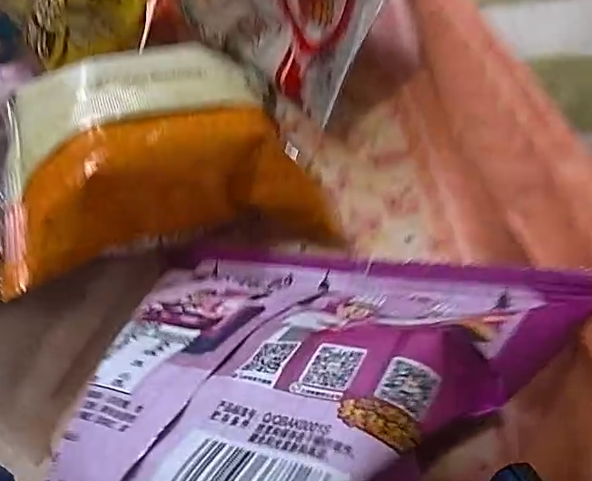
Operator: depth check: the surface at [51, 53] vs the surface at [554, 261], which is farther
[A] the surface at [51, 53]
[B] the surface at [554, 261]
Robot: [A]
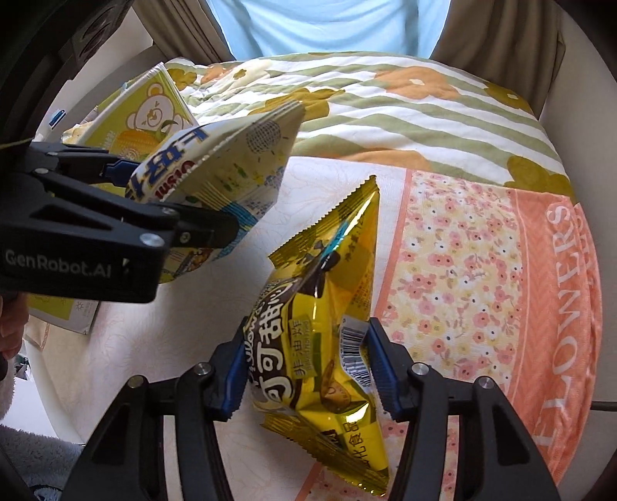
Operator: depth check: the surface at [125, 351] vs the surface at [470, 102], which is farther
[A] the surface at [470, 102]
[B] the surface at [125, 351]
Robot: [A]
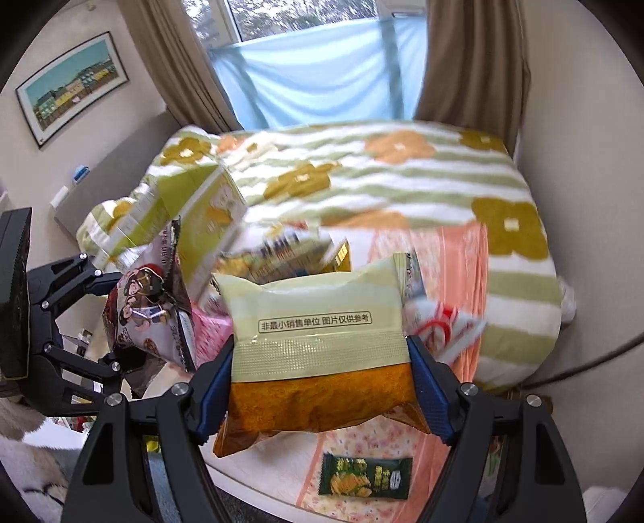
Operator: depth check: the surface at [235, 124] vs the surface at [369, 467], which is farther
[A] the surface at [369, 467]
[B] the surface at [235, 124]
Robot: [B]
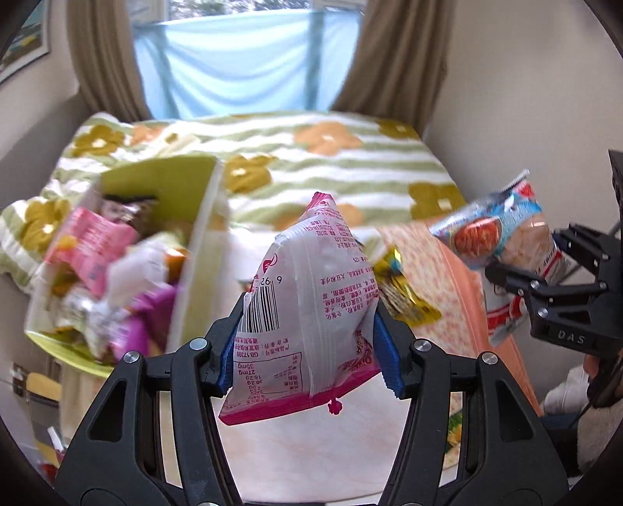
Operator: depth check: the surface at [421, 115] vs the surface at [330, 46], which is farther
[A] the surface at [330, 46]
[B] the surface at [421, 115]
Robot: [B]
